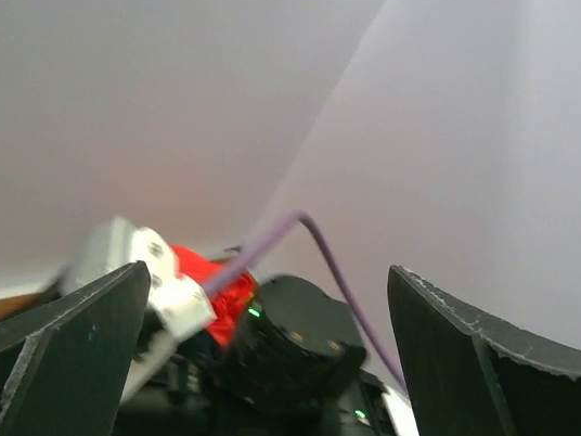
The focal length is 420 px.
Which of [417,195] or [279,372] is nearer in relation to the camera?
[279,372]

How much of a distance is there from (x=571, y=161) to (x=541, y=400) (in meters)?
0.783

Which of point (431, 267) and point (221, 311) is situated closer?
point (221, 311)

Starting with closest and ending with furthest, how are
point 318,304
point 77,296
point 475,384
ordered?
point 475,384, point 77,296, point 318,304

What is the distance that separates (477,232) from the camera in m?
0.812

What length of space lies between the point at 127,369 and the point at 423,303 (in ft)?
0.294

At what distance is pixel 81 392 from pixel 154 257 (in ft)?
0.308

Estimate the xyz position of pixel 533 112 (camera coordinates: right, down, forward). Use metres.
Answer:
(0.428, -0.186, 0.731)

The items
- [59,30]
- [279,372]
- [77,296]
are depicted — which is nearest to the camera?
[77,296]

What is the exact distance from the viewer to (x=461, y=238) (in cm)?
83.3

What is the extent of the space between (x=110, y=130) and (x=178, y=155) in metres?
0.159

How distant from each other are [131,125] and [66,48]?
0.557 feet

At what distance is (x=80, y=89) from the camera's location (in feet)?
1.977

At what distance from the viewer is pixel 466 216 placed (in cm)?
82.4

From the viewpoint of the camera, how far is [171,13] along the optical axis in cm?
61.3

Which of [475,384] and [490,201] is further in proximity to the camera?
[490,201]

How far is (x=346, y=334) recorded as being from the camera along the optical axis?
229 mm

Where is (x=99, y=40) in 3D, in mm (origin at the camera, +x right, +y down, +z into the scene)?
(-265, -245, 572)

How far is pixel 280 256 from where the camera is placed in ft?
3.752

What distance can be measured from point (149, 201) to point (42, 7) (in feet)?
1.361

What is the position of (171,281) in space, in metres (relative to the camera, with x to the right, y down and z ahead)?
(-0.054, 0.029, 0.192)

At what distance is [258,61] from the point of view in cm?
79.0

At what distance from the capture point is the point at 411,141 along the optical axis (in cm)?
88.5
